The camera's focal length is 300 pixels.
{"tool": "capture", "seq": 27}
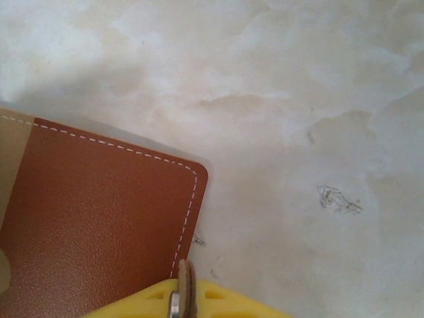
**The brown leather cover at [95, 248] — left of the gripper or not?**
Yes

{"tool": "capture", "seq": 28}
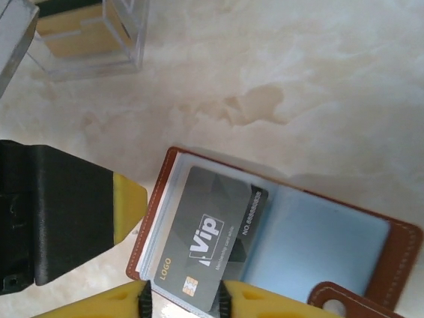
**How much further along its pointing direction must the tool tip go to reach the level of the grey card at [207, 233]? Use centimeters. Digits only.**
9.0

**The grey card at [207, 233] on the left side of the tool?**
No

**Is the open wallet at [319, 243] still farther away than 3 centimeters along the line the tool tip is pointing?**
Yes

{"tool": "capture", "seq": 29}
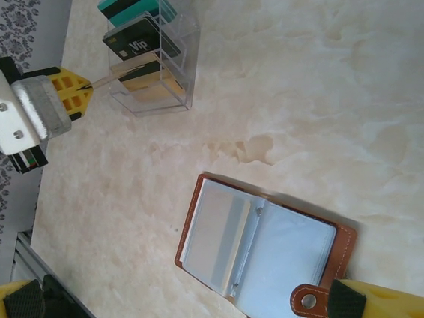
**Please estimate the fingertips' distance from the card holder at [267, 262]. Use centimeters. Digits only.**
16.4

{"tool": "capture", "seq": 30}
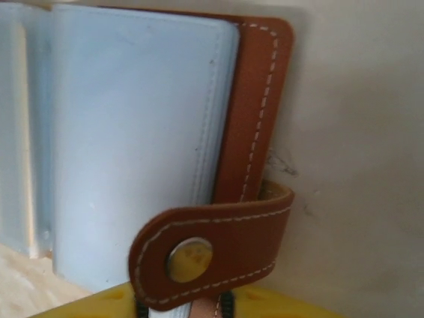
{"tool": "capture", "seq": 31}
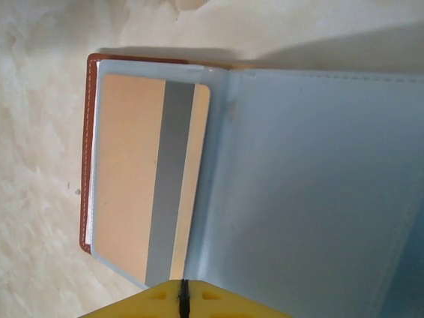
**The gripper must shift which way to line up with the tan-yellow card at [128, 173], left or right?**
left

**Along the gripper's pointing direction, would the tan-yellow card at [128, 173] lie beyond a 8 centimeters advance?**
No

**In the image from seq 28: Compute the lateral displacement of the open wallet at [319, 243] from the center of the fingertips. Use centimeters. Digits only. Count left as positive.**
-7.4

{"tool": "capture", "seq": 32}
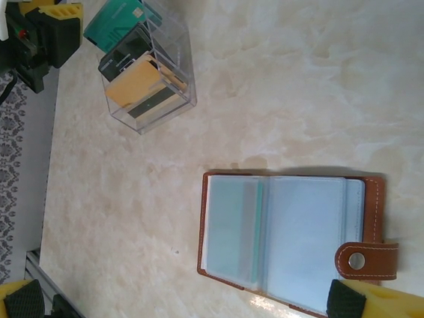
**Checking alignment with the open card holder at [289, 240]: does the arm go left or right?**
right

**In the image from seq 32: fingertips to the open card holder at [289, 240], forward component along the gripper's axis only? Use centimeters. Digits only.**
11.5

